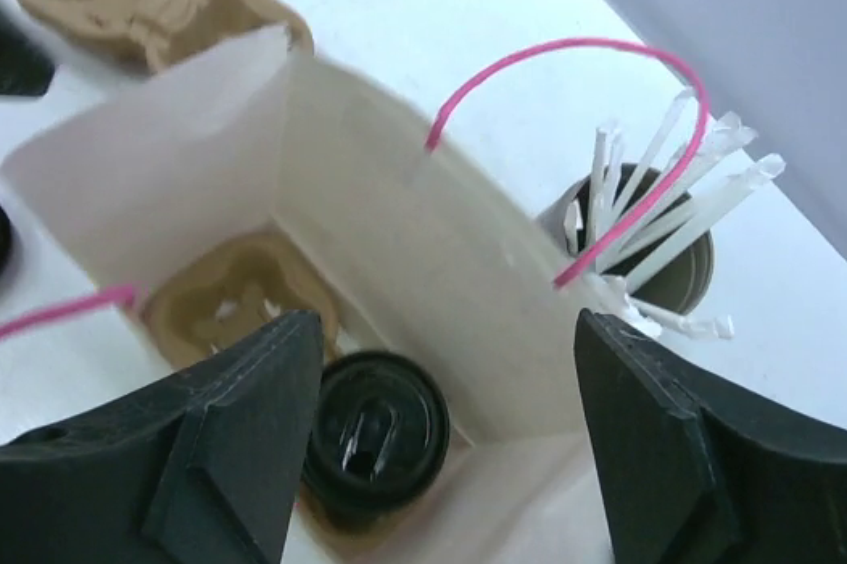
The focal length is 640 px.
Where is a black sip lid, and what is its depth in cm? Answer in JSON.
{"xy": [380, 429], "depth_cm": 34.5}
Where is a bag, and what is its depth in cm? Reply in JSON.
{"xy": [252, 137], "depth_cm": 29.0}
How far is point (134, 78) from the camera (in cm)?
49.4
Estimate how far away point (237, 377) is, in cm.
9.5
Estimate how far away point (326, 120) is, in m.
0.275
